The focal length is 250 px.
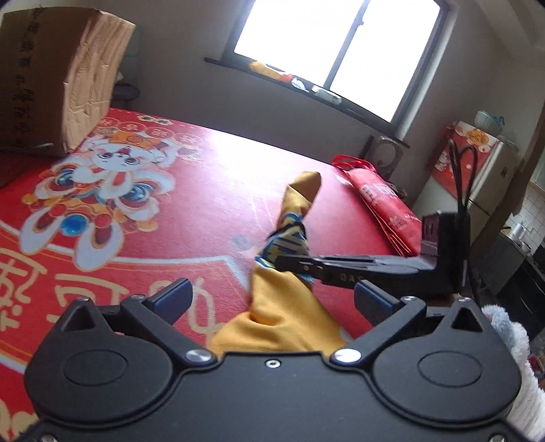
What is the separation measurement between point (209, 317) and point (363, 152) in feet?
5.924

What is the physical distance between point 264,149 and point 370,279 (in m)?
0.585

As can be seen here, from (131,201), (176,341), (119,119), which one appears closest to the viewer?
(176,341)

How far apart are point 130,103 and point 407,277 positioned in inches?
59.52

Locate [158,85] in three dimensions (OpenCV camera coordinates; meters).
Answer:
(-0.643, -0.767, 1.184)

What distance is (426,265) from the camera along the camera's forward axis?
20.9 centimetres

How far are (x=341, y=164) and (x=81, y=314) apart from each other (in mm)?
885

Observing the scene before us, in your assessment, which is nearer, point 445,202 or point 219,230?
point 219,230

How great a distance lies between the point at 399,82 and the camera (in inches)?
63.36

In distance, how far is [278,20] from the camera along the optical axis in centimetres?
121.1

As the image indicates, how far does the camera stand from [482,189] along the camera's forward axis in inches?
53.74

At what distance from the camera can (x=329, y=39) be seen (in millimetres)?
1344

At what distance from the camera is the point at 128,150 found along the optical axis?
0.420 metres

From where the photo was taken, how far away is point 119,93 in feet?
3.111

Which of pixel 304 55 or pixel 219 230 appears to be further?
pixel 304 55

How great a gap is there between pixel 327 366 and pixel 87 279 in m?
0.228

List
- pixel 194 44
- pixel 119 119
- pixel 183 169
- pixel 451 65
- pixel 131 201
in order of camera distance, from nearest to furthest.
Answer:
pixel 131 201
pixel 183 169
pixel 119 119
pixel 194 44
pixel 451 65

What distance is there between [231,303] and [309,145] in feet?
5.063

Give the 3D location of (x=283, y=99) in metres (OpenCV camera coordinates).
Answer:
(0.066, -0.746, 1.432)

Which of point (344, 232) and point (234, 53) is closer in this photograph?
point (344, 232)

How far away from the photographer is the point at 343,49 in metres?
1.384

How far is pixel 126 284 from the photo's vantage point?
0.207 metres

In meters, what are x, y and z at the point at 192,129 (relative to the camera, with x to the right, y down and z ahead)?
(-0.221, -0.255, 0.649)
